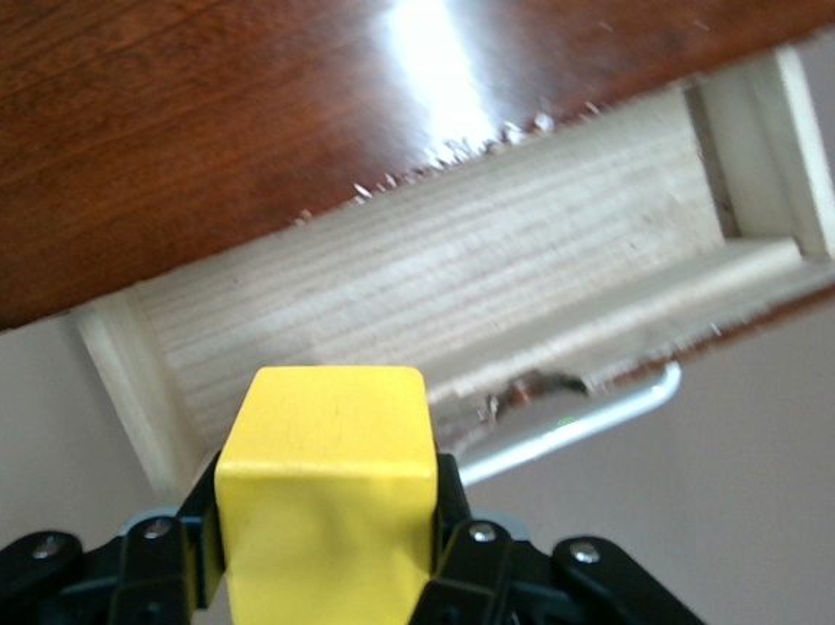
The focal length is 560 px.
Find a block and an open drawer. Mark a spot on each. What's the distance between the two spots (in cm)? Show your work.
Block: at (326, 486), depth: about 12.0 cm
Open drawer: at (459, 271), depth: about 28.2 cm
Gap across the image: about 7.2 cm
Depth gap = 28.2 - 12.0 = 16.2 cm
Straight-line distance = sqrt(gap across the image^2 + depth gap^2) = sqrt(7.2^2 + 16.2^2) = 17.7 cm
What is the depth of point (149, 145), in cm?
18.3
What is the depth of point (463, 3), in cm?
18.7
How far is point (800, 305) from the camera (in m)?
0.23
